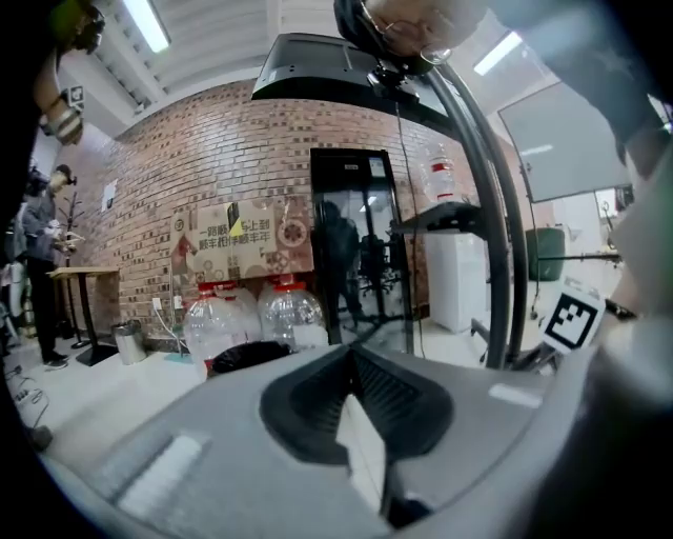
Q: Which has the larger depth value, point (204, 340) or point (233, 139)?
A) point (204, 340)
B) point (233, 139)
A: B
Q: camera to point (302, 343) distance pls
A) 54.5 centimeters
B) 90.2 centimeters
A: A
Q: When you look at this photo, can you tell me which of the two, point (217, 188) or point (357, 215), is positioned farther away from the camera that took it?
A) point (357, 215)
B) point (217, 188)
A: B
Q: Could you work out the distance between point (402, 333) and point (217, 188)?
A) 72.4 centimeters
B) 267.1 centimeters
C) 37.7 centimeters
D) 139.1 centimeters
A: D
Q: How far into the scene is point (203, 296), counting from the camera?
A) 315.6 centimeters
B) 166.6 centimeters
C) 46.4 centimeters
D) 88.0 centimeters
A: C
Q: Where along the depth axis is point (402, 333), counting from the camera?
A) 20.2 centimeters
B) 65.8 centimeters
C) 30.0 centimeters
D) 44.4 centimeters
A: B
